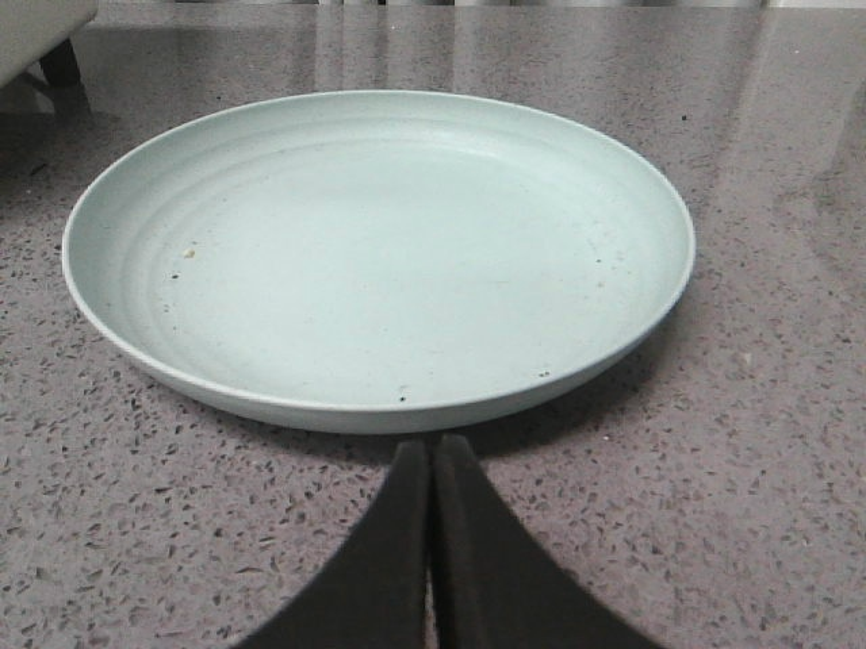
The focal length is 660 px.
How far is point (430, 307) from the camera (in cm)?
21.8
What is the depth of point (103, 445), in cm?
17.3
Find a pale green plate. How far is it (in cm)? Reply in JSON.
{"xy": [379, 258], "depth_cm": 24.0}
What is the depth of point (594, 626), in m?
0.063
